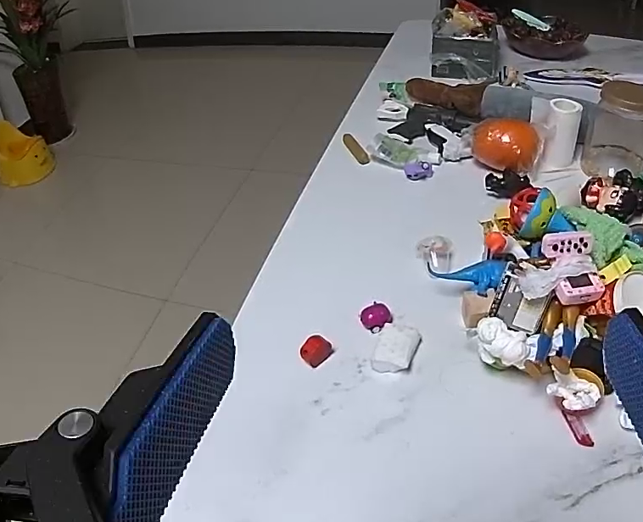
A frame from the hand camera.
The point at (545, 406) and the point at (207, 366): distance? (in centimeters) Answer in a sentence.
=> Taking depth into account, the point at (545, 406) and the point at (207, 366) are 44.6 cm apart.
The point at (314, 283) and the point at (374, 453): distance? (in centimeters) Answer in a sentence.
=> Taking depth into account, the point at (314, 283) and the point at (374, 453) are 24.0 cm apart.
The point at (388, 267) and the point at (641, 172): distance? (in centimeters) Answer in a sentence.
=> Taking depth into account, the point at (388, 267) and the point at (641, 172) are 42.2 cm apart.
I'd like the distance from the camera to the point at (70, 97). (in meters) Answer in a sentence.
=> The point at (70, 97) appears at a camera distance of 3.081 m.
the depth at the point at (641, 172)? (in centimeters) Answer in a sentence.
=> The point at (641, 172) lies at roughly 67.8 cm from the camera.
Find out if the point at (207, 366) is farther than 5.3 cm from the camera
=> yes
